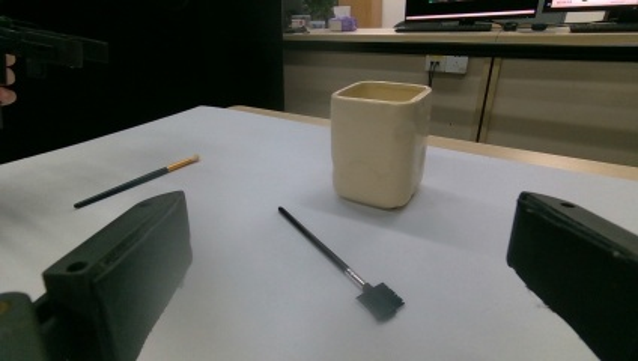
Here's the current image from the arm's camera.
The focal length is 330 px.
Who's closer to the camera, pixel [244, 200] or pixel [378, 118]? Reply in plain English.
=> Pixel [378, 118] is nearer the lens.
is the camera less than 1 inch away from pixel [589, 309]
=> No.
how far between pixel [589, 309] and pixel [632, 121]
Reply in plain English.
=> They're about 61.1 inches apart.
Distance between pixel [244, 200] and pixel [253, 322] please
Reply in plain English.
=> It's about 6.4 inches.
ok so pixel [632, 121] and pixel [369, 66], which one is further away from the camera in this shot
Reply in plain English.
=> Pixel [369, 66], by depth.
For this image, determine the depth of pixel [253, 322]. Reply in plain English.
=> About 8.5 inches from the camera.
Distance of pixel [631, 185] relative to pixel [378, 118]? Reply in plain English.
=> It's about 12.1 inches.
